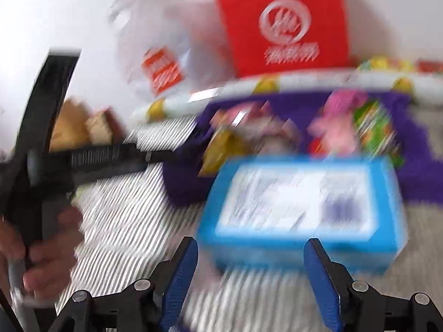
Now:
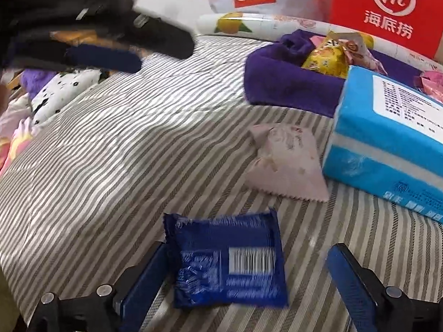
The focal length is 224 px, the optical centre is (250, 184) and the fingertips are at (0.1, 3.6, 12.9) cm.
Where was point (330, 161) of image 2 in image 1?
[216, 257]
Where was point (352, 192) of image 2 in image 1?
[243, 273]
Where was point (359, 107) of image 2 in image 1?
[206, 231]
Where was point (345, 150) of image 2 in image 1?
[216, 255]
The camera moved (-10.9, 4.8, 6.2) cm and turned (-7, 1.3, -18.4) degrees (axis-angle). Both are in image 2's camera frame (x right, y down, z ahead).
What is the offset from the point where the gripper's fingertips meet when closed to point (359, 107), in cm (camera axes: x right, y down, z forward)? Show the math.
Match in image 1: (206, 231)
Lens distortion: too large to triangulate
Depth by eye ≈ 11.5 cm
Right of the camera ≈ 6.4 cm
Down from the camera ≈ -4.6 cm
From the fingertips = (right, down, depth) - fingertips = (6.4, -4.6, 11.5) - (0.1, 3.6, 12.9) = (6.3, -8.2, -1.4) cm
Is that point where the fingertips would close? no
